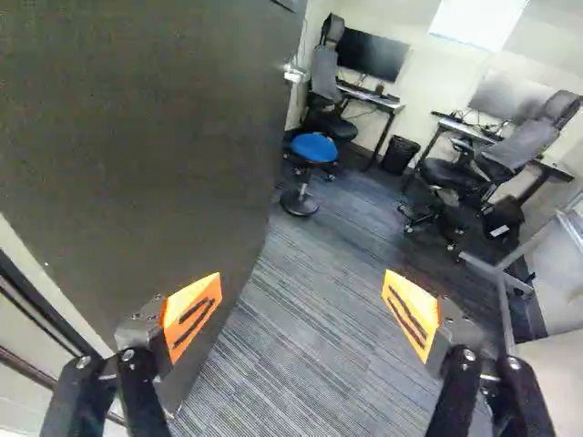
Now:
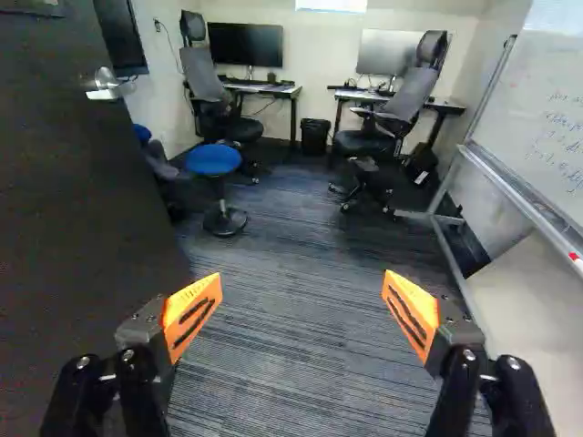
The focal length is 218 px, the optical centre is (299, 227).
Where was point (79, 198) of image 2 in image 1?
[255, 146]
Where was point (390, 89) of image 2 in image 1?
[497, 133]
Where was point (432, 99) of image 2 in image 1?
[540, 157]
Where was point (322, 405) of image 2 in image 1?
[341, 386]
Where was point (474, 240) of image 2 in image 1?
[536, 311]
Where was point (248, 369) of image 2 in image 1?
[288, 328]
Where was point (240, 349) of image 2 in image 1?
[285, 309]
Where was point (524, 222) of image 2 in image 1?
out of view
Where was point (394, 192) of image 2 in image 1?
[465, 235]
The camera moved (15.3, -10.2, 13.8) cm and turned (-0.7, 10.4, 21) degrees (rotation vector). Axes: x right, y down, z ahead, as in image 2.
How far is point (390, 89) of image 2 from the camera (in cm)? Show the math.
In image 1: (497, 133)
Lens distortion: small
Without the rotation = (497, 133) rotated by (0.7, -10.4, -21) degrees = (396, 90)
Shift in x = 396 - 390 = 6 px, too small to triangulate
Depth by eye ≈ 233.9 cm
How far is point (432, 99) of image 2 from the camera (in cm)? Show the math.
In image 1: (540, 157)
Lens distortion: too large to triangulate
Depth by eye ≈ 221.0 cm
